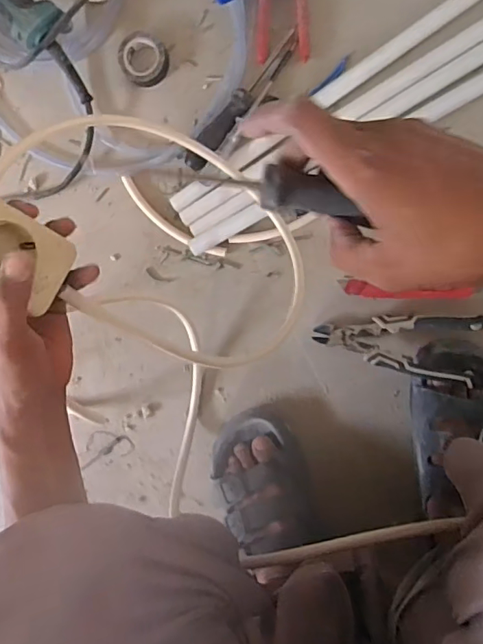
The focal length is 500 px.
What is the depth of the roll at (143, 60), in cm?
59.3
